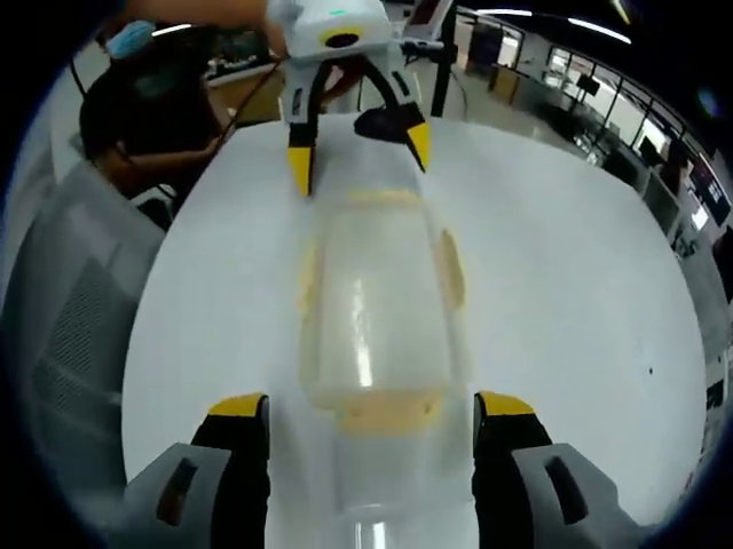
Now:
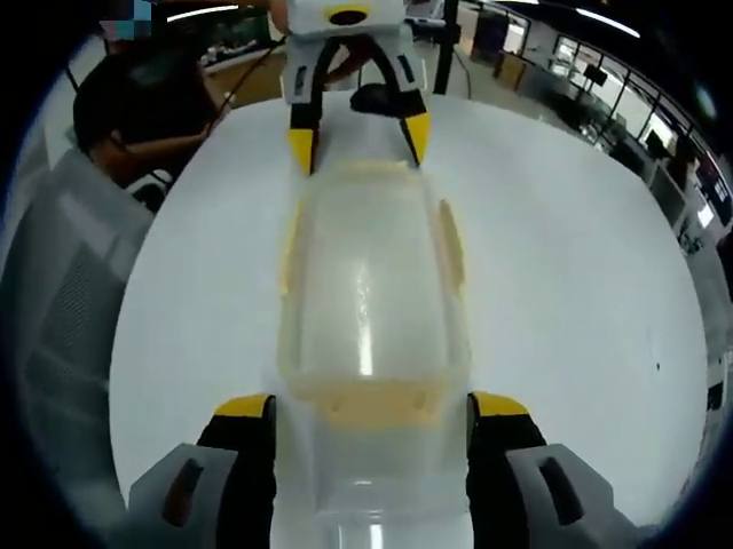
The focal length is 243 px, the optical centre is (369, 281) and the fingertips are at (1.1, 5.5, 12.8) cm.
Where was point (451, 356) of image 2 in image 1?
[454, 368]
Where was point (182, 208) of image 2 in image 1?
[190, 227]
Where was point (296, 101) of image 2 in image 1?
[293, 120]
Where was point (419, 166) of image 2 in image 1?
[419, 189]
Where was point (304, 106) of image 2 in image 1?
[301, 126]
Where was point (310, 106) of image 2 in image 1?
[307, 126]
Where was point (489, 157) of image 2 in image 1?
[485, 180]
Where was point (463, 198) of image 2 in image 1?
[460, 219]
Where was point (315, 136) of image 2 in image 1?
[312, 156]
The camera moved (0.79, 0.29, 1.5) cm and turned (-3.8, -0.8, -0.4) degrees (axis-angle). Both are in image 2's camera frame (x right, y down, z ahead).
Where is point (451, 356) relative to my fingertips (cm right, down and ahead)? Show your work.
In image 1: (454, 368)
Lens distortion: small
Corrected for the turn = (454, 368) rotated by (3.8, 0.8, 0.4) degrees = (455, 351)
Disparity in y = 351 - 356 = -5 px, too small to triangulate
Depth: about 13.4 cm
Right of the camera: about 4.9 cm
Down from the camera: about 4.5 cm
Offset = (right, down, depth) - fingertips = (4.9, 4.5, 13.4) - (1.1, 5.5, 12.8) = (3.8, -1.0, 0.6) cm
Would closing now pinch that exact spot? maybe
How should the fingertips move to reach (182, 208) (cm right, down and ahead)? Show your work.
In image 1: (190, 227)
Lens distortion: too large to triangulate
Depth: about 19.3 cm
Right of the camera: about -19.9 cm
Down from the camera: about -7.7 cm
Offset = (right, down, depth) - fingertips = (-19.9, -7.7, 19.3) - (1.1, 5.5, 12.8) = (-21.0, -13.2, 6.5) cm
Would closing now pinch that exact spot? no
